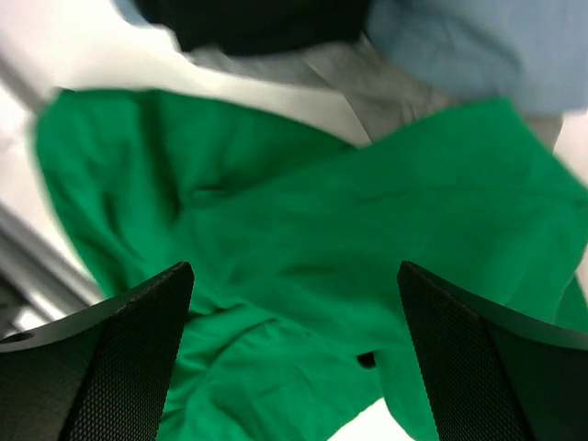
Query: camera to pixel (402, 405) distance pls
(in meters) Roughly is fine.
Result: Depth: 0.18 meters.
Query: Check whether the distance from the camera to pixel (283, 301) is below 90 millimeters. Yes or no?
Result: No.
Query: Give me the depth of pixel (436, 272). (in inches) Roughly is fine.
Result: Close to 6 inches.
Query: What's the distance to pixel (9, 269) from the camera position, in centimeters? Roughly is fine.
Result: 30 centimeters from the camera.
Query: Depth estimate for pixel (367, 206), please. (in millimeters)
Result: 162 millimeters or so.
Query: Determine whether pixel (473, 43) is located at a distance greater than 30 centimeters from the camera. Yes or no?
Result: No.
